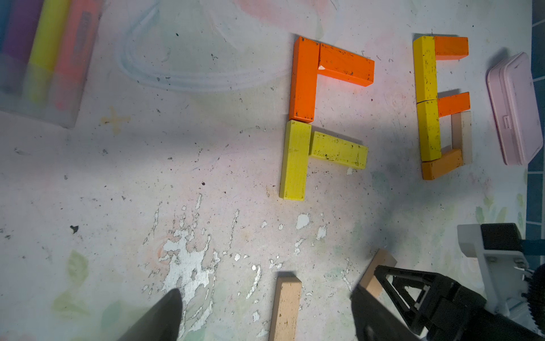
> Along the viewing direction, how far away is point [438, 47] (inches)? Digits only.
12.0
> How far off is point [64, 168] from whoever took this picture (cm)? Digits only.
17.1
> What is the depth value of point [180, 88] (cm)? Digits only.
19.8
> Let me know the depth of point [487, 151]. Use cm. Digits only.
39.3
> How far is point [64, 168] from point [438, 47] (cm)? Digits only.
51.2
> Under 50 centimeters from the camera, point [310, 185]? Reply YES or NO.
YES
